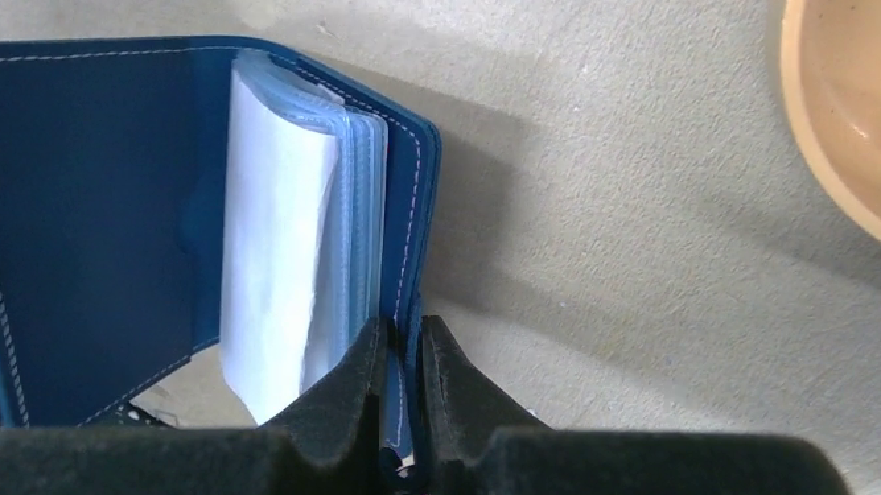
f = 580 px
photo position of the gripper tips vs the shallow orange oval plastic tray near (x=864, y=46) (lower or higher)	lower
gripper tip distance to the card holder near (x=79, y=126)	8.9 cm
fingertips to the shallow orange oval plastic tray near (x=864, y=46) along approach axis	1.7 cm
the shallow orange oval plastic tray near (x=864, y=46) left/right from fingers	8.6 cm right
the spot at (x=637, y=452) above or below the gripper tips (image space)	below
